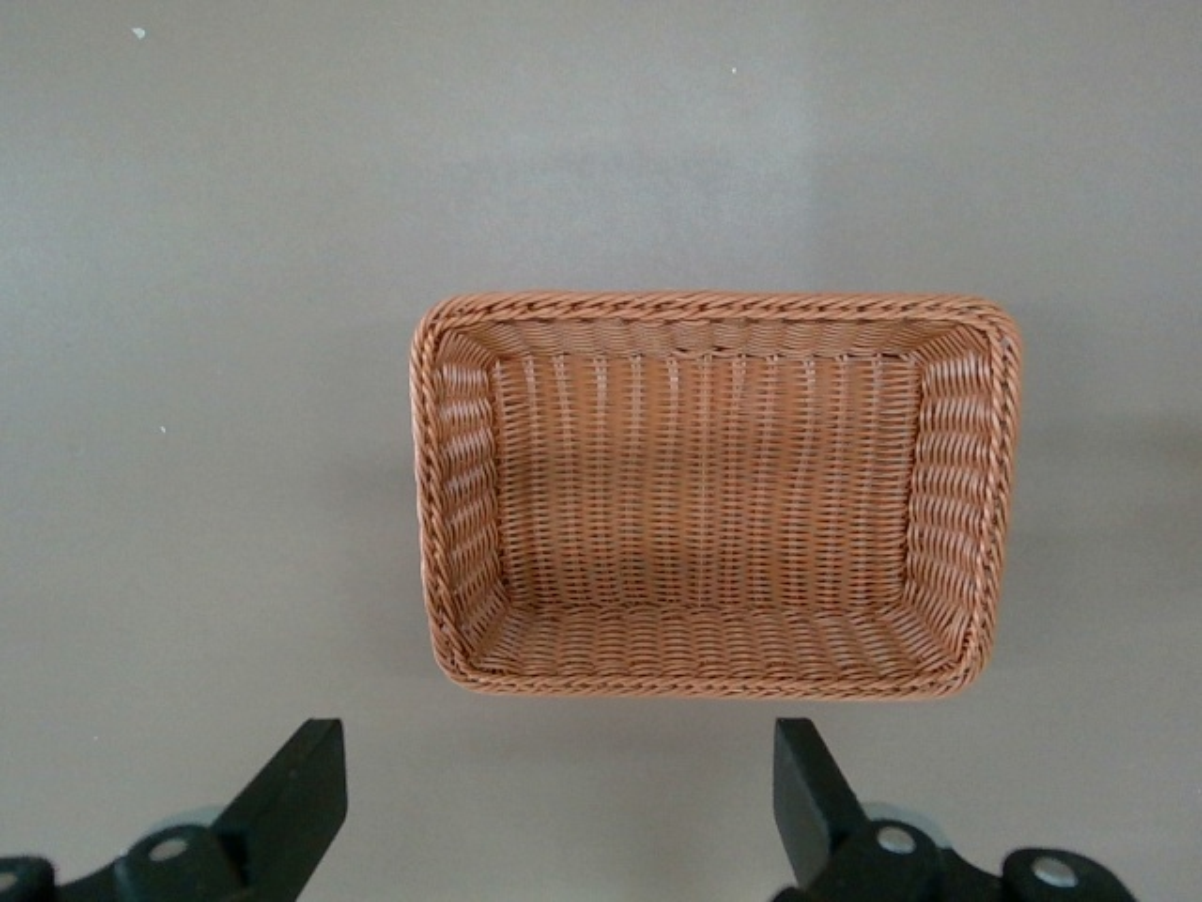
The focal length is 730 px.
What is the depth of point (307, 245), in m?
0.46
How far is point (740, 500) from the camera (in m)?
0.48
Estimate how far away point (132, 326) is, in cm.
47.6
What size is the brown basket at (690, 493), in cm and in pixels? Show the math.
True span ≈ 33.9 cm
Opposite edges: (420, 492), (1008, 498)
Span in pixels = √((1008 - 420)² + (498 - 492)²) = 588 px
